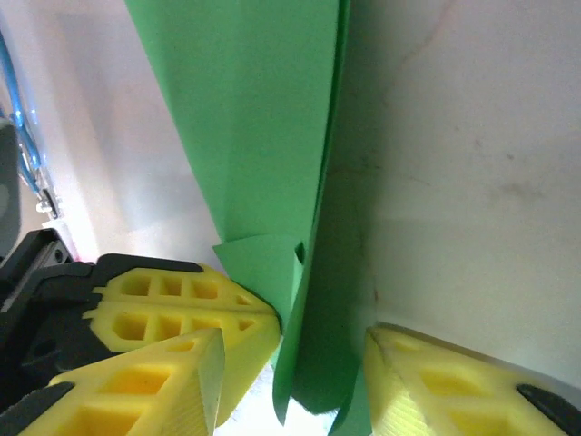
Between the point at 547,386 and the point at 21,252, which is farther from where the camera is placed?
the point at 21,252

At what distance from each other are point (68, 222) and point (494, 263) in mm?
506

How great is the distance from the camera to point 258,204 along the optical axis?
119 mm

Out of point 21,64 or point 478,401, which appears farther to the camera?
point 21,64

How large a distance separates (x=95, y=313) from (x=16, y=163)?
0.051m

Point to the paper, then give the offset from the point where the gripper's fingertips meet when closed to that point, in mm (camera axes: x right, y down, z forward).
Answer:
[263,173], offset (-9, -48, 18)

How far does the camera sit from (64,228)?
1.592 feet

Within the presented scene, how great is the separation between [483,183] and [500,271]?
1.8 centimetres

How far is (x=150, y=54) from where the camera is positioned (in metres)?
0.136

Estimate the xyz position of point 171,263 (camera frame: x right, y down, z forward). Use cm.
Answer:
(-4.7, 1.8, 14.2)

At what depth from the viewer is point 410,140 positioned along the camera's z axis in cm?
7.3

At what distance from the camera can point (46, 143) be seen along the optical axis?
387 millimetres

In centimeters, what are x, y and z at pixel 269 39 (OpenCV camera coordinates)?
(-0.5, -4.6, 9.2)

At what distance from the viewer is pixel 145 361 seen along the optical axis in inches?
2.83

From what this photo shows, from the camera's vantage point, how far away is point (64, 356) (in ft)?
0.332

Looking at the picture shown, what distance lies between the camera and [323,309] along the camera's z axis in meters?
0.114

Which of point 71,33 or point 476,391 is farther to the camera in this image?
point 71,33

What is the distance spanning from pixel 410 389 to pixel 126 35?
17.0cm
